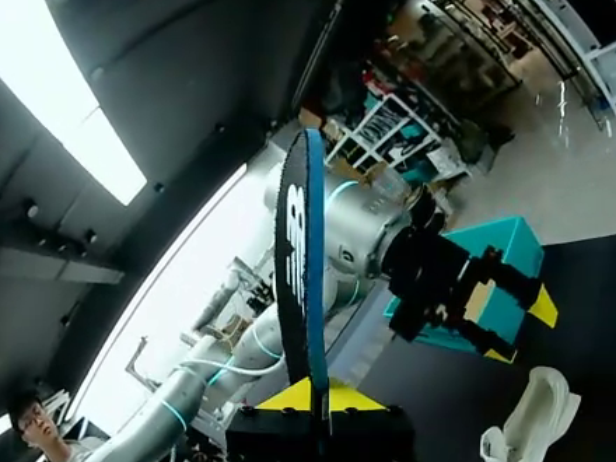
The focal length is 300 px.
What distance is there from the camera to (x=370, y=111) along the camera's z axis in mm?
3474

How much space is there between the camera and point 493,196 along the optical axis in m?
2.419

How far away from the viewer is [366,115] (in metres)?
3.587

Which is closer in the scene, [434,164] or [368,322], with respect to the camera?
[368,322]

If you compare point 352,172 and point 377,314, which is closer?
point 377,314

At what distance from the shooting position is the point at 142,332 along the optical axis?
4.176 metres

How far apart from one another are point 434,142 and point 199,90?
10.192 feet

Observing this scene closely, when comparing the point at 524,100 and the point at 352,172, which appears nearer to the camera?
the point at 352,172

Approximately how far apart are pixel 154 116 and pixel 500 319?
12.460 feet

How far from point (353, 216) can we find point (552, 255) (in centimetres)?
58.4

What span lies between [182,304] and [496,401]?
4792mm

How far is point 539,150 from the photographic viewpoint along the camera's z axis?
7.037 feet

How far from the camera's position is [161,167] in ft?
13.453

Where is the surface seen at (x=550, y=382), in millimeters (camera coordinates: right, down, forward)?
(346, 202, 268)

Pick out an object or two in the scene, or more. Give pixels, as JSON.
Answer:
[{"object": "insole", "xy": [303, 262]}]

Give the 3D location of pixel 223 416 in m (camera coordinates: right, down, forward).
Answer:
(-0.846, 1.746, 2.335)

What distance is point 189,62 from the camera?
2828 mm

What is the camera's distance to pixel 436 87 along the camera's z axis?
9.639 feet
